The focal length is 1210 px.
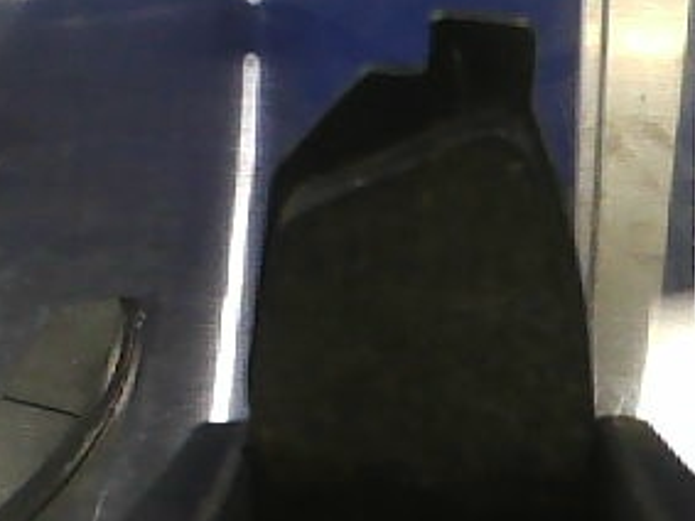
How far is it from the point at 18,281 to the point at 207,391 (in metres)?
0.095

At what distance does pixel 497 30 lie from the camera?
0.372 ft

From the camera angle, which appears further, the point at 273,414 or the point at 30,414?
the point at 30,414

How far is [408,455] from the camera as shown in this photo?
109 millimetres

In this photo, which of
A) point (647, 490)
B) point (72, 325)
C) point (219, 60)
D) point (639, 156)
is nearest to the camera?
point (647, 490)

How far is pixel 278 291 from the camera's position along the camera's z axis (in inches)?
4.29

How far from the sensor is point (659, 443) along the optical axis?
112 mm

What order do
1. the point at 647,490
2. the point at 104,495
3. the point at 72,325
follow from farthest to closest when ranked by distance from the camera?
the point at 72,325
the point at 104,495
the point at 647,490

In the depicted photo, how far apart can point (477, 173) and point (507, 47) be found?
1.4 centimetres

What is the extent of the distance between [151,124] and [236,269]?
0.097 metres

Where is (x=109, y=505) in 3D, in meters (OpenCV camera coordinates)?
(-0.075, 0.078, 0.395)

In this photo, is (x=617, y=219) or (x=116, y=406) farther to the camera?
(x=617, y=219)

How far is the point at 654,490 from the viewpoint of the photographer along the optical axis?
0.100 m

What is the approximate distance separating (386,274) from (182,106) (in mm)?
427

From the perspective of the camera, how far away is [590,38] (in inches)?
20.71

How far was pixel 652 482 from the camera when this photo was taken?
0.332 feet

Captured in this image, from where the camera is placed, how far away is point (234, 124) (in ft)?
1.677

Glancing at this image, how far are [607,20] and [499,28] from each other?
439 millimetres

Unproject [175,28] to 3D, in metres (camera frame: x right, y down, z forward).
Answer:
(-0.079, -0.107, 0.559)

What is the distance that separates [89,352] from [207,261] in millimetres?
60

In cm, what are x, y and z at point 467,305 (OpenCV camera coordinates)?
(1.1, 0.4, 10.7)

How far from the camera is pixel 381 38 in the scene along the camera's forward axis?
54.2 cm

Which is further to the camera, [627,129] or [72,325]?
[627,129]
